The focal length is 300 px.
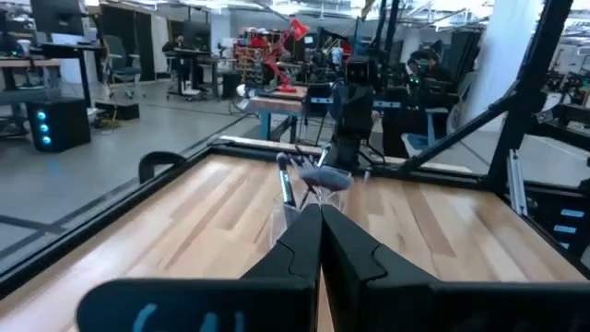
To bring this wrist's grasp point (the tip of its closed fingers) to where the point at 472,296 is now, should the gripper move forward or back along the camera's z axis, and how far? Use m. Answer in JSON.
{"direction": "back", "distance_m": 0.075}

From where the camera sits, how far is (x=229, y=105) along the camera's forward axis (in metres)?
5.22

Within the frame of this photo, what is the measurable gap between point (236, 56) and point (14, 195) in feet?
12.40

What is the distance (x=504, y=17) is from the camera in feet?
13.22

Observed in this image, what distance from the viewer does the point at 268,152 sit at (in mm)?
807

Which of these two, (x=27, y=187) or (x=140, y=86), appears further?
(x=140, y=86)

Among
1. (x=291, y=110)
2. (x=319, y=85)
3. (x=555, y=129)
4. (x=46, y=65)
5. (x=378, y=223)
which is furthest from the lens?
(x=46, y=65)

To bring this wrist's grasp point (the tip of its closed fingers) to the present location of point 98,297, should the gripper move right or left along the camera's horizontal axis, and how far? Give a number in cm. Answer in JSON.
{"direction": "left", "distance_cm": 3.3}

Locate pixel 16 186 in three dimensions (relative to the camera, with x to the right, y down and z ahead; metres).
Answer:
(-2.129, 0.137, 2.238)

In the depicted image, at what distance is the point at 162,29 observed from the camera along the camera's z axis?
525.6 cm

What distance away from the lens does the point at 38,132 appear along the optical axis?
288.1 cm

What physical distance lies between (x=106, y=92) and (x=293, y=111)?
13.714 ft

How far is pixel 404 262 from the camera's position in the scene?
0.07 metres

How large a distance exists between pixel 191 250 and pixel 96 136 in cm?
385.6

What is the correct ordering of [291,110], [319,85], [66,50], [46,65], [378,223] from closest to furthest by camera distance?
1. [378,223]
2. [319,85]
3. [291,110]
4. [46,65]
5. [66,50]

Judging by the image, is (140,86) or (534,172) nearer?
(534,172)

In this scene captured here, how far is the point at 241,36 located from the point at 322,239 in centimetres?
549.3

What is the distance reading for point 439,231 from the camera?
529 millimetres

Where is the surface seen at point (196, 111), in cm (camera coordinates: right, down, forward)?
(-171.3, -98.5, 509.7)

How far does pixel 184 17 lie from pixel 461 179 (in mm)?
5572

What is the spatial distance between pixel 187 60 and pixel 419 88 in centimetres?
460.0

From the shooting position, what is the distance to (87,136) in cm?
325.6

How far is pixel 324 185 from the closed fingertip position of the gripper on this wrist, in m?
0.30

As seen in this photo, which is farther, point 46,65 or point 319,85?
point 46,65

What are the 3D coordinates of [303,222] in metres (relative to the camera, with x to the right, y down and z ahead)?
(0.002, 0.016, 0.088)

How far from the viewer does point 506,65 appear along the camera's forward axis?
4.02 m

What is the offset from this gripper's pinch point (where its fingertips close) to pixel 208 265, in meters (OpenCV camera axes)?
(-0.128, 0.110, 0.287)
